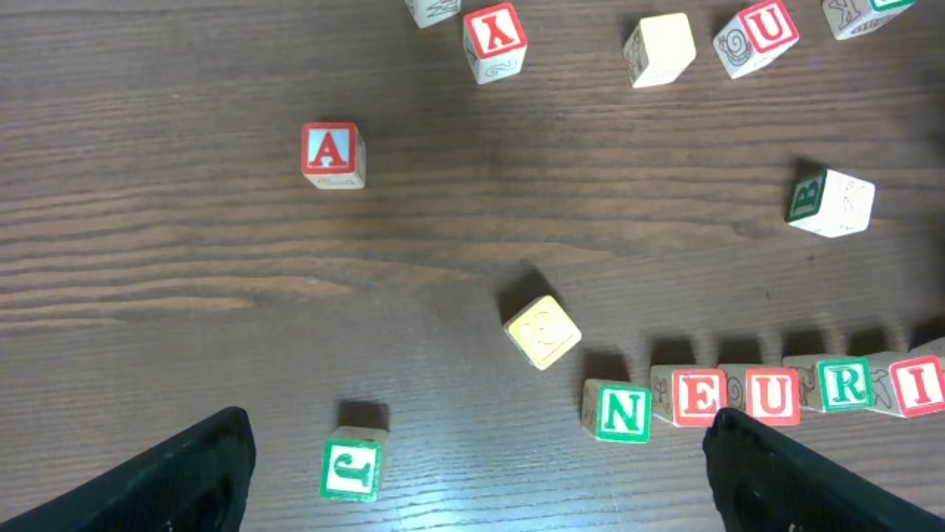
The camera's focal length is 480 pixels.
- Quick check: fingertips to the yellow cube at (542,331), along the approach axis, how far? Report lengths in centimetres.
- 14.8 centimetres more.
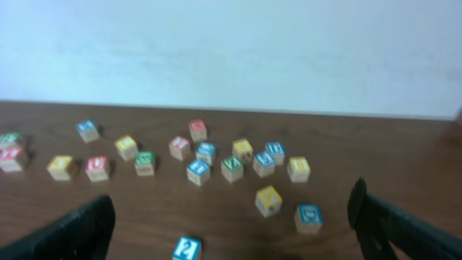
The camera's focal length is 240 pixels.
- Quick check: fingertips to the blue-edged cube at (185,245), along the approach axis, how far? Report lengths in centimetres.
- 14.7 centimetres more.
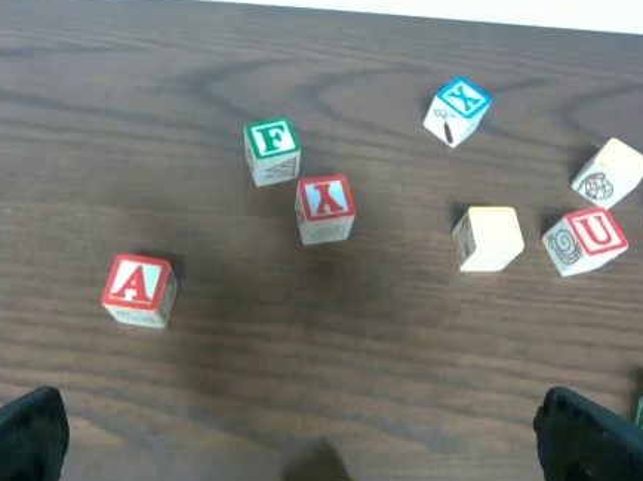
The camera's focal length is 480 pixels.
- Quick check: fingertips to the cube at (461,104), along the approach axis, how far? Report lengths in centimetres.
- 27.3 centimetres more.
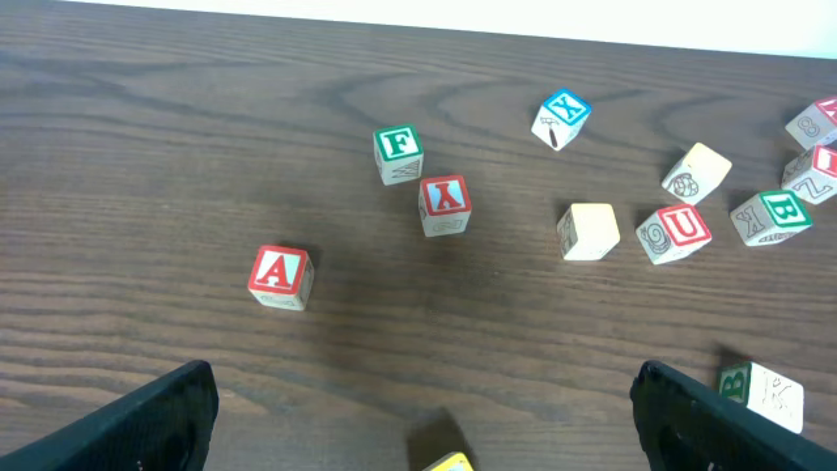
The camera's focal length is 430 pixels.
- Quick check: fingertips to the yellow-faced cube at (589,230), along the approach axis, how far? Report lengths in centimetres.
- 18.7 centimetres more.
